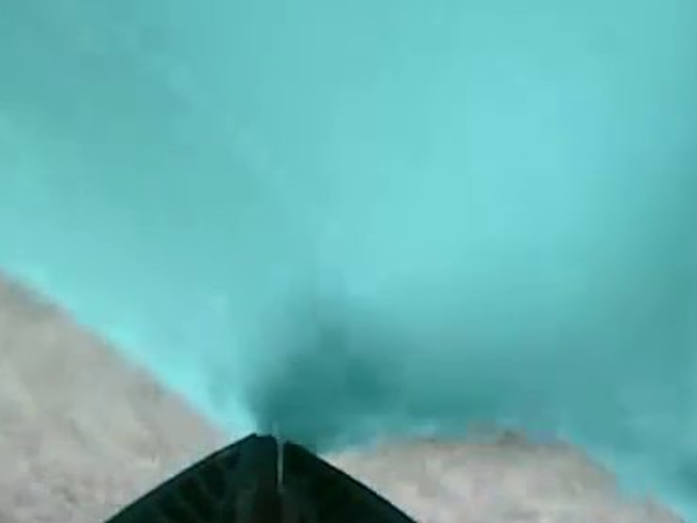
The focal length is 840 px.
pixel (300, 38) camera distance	0.08 m.
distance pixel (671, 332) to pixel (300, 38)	0.06 m.
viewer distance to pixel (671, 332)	0.11 m.
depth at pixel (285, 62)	0.09 m.
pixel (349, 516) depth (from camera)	0.11 m.
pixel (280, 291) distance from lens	0.11 m.
